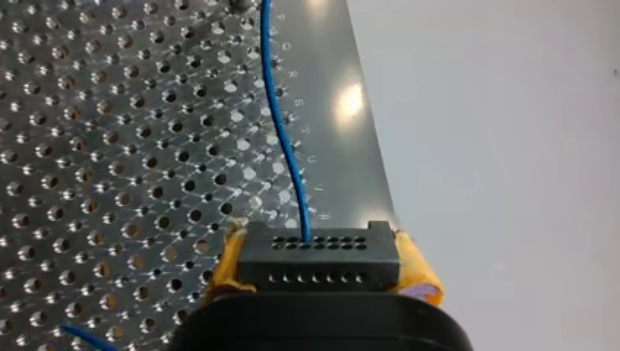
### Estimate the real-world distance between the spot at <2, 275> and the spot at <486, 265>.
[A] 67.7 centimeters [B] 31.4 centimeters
[B] 31.4 centimeters

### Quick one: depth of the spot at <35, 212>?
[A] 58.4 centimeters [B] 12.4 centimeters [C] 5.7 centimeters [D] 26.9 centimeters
[D] 26.9 centimeters

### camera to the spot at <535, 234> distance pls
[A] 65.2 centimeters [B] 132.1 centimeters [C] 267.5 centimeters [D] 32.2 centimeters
[D] 32.2 centimeters

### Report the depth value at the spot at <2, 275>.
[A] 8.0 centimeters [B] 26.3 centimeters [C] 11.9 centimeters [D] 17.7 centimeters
[B] 26.3 centimeters

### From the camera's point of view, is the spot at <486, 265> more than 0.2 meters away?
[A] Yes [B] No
[A] Yes

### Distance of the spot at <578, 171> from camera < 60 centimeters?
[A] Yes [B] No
[A] Yes

